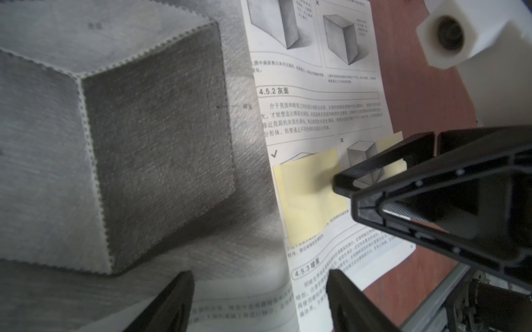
Distance from the jaw tips to the yellow sticky note at (307, 198) along the approach axis? A rough figure will do. Don't use digits. Answer: Two inches
Does the end effector need a leftward or rightward shift to align with the yellow sticky note at (307, 198)? Answer: Right
